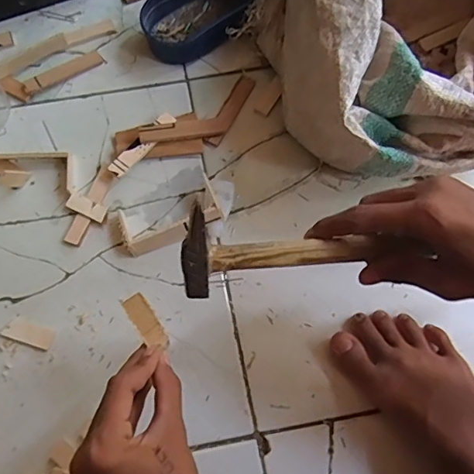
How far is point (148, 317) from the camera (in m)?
0.39
